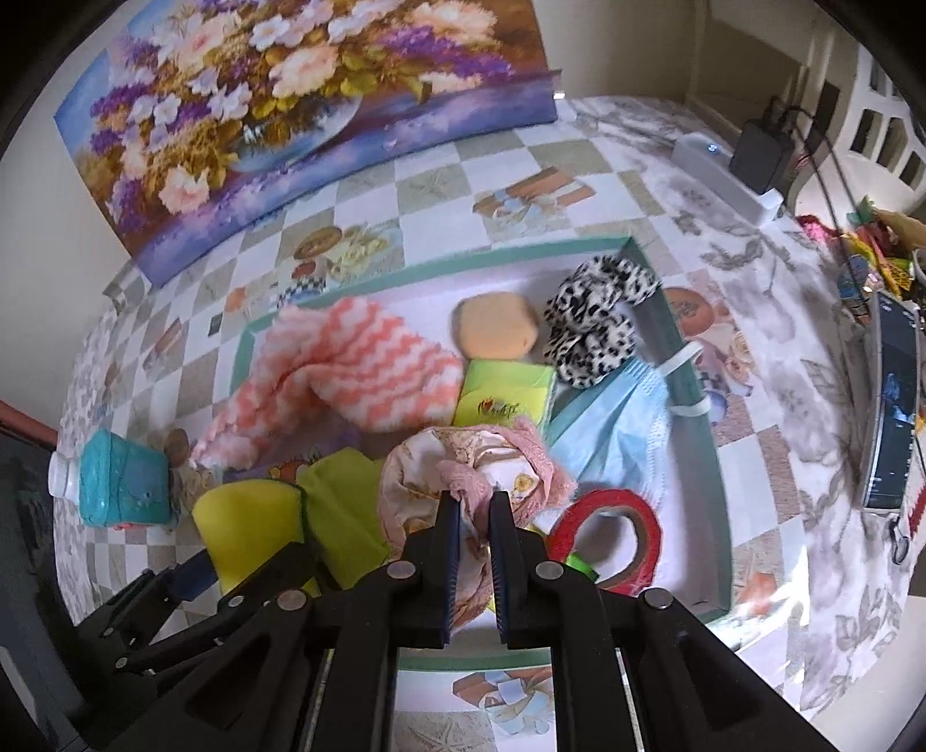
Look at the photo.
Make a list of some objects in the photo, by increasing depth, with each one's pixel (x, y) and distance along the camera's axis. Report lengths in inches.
- red tape roll: [639, 575]; 5.3 in
- blue face mask: [614, 434]; 6.5 in
- black and white scrunchie: [590, 339]; 6.7 in
- pink striped cloth: [357, 360]; 7.8 in
- beige sponge: [503, 325]; 8.1 in
- white power strip: [704, 159]; 8.5 in

